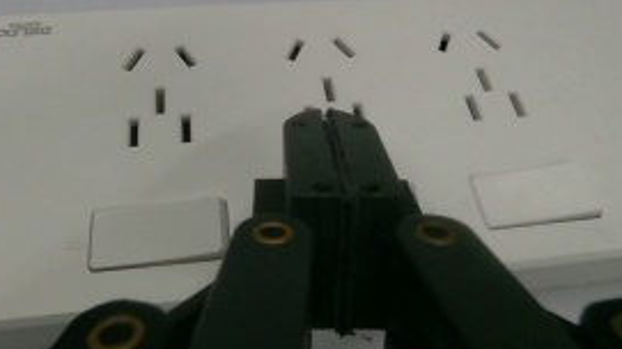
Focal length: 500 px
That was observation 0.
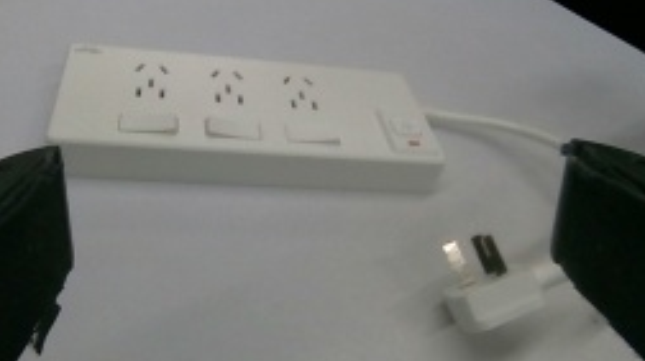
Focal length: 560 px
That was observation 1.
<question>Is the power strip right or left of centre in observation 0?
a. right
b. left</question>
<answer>a</answer>
